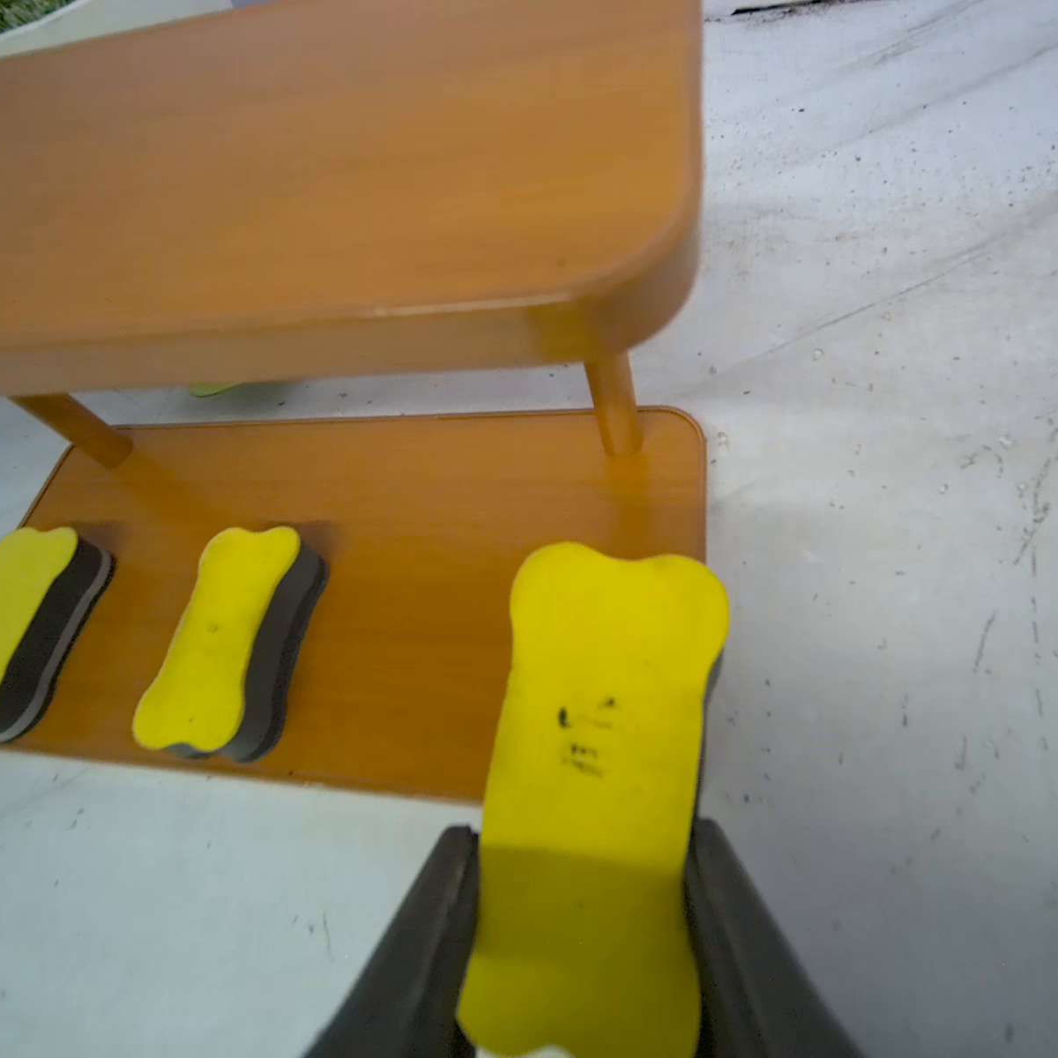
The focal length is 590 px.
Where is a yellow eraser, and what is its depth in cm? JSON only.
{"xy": [607, 659], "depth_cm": 9.7}
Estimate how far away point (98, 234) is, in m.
0.096
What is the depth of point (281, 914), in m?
0.177
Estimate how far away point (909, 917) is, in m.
0.150
